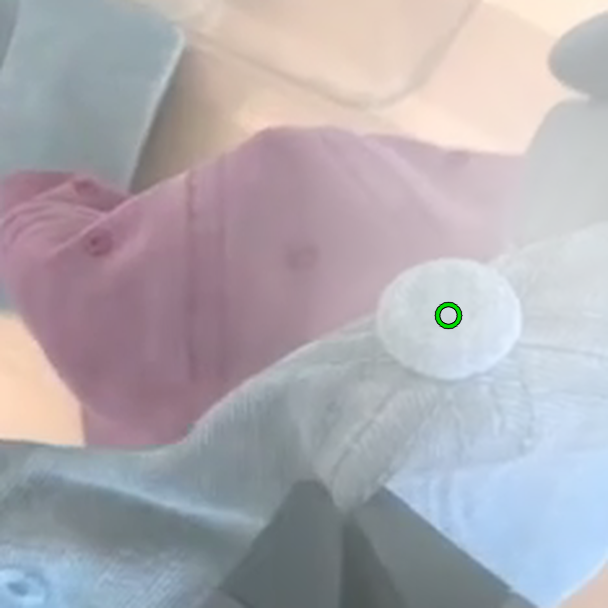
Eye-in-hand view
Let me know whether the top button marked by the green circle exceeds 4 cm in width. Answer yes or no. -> no
